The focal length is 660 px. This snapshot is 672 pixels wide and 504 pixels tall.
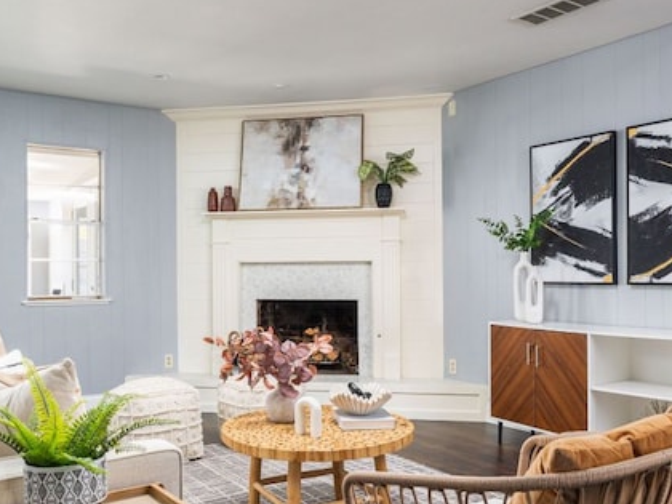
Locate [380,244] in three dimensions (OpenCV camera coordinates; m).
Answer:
(0.36, -0.06, 5.37)

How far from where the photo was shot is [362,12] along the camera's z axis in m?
3.67

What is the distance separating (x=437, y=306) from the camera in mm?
5346

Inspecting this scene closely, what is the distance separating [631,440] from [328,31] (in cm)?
317

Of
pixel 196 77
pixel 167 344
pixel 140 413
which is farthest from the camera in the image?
pixel 167 344

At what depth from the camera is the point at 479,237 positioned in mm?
5088

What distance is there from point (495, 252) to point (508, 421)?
4.26 feet

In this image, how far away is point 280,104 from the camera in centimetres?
555

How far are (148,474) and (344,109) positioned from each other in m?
4.24

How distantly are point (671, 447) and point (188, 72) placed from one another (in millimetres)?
4153

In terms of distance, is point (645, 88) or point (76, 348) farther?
point (76, 348)

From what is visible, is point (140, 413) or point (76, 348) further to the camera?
point (76, 348)

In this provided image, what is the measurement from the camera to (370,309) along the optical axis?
5.43 m

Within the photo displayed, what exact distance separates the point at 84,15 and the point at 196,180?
7.25 ft

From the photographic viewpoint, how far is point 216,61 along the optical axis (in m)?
4.48

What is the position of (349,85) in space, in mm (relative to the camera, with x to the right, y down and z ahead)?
(102, -1260, 5038)

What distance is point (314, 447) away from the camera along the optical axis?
257 cm

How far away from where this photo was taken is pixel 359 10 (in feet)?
12.0

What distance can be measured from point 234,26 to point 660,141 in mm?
2585

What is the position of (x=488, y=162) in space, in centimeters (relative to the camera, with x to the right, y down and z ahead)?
(116, -68, 505)

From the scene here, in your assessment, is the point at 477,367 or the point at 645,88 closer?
the point at 645,88

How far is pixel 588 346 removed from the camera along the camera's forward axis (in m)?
3.75

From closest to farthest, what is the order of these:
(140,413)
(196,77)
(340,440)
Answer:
(340,440) < (140,413) < (196,77)
